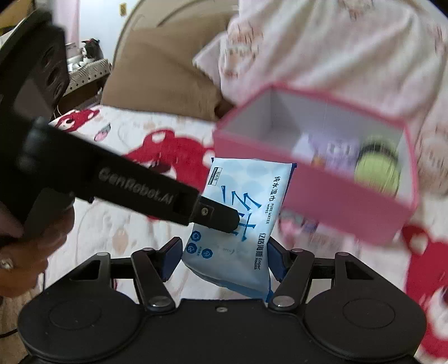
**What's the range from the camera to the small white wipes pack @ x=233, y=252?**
Looks like 13.6cm.

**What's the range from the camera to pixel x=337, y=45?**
Looks like 27.7cm.

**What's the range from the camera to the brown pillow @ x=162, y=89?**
Looks like 51.5cm.

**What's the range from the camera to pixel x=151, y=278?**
Looks like 6.9cm.

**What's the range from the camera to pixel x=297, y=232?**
Looks like 27.8cm.

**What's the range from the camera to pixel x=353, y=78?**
Looks like 29.1cm.

